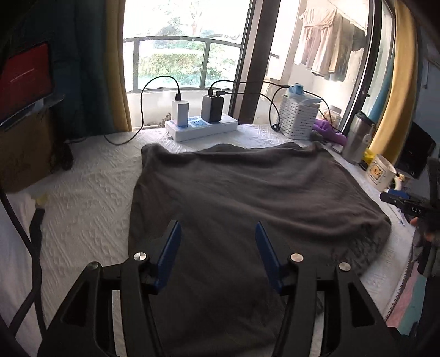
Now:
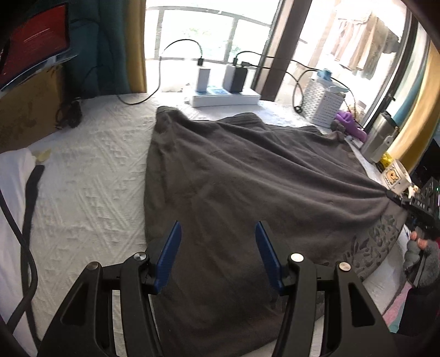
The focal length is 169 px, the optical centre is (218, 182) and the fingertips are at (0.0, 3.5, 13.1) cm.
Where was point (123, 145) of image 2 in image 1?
[117, 186]
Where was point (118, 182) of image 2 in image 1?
[118, 221]
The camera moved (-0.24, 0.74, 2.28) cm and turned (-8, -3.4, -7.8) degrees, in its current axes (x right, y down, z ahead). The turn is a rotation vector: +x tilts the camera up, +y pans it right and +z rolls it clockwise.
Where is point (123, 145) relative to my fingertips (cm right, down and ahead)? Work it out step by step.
In image 1: (117, 186)
Lens distortion: too large to triangulate
Depth ≈ 22.1 cm
Right of the camera ≈ -14.3 cm
Down from the camera ≈ -5.5 cm
From the fingertips = (right, down, depth) - fingertips = (-14.3, -5.5, 22.1) - (0.0, 3.5, 13.1) = (-14.3, -9.0, 9.0) cm
Between the fingers? no
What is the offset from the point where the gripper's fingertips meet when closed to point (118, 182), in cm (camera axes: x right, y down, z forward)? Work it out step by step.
In image 1: (118, 221)
Lens distortion: too large to triangulate
Depth ≈ 18.3 cm
Right of the camera ≈ -12.3 cm
Down from the camera ≈ 0.0 cm
From the fingertips = (right, down, depth) - fingertips = (-12.3, 0.0, 18.3) - (0.0, 3.5, 13.1) = (-12.3, -3.5, 5.2) cm
Between the fingers? no
